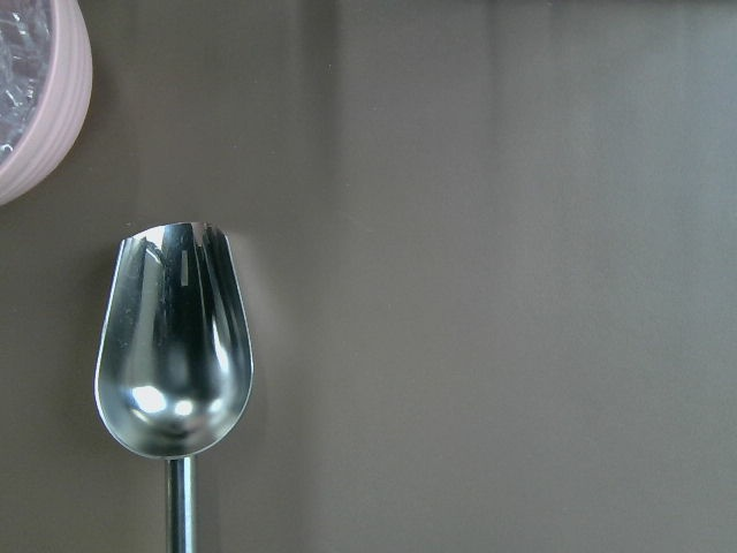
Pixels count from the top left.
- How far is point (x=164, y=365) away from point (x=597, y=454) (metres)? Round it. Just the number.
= 0.29
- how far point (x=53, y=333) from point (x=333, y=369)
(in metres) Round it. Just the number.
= 0.19
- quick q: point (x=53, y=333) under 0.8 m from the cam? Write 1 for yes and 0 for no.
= 1
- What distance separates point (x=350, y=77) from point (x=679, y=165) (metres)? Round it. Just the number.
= 0.22
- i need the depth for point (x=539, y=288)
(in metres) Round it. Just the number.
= 0.35
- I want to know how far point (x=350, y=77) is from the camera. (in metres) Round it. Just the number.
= 0.35
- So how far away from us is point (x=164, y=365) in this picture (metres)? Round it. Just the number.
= 0.33
